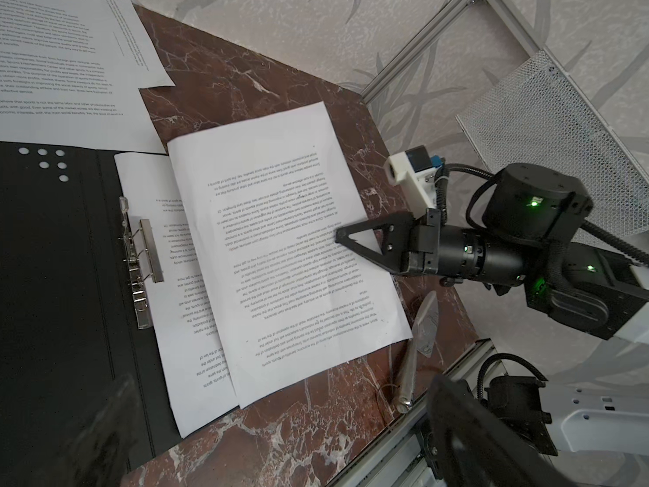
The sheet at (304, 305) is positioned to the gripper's right.
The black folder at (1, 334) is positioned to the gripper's left.
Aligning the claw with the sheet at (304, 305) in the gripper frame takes 3.1 centimeters to the right and 15.1 centimeters down.
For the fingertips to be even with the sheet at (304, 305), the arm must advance 21.1 centimeters.
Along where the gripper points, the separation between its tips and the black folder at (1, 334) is 11.3 centimeters.
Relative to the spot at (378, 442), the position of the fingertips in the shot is higher.
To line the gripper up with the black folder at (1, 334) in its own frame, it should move 22.1 centimeters to the left and 9.1 centimeters down.
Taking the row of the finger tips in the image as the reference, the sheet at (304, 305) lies above it.
